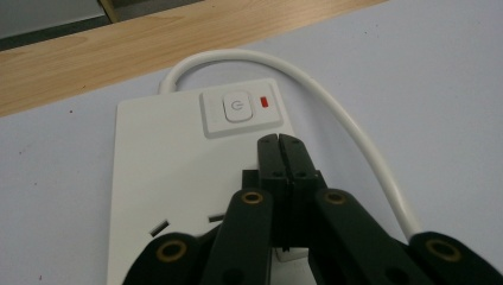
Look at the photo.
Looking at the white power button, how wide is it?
Approximately 1.3cm.

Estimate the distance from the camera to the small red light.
Approximately 13.2cm.

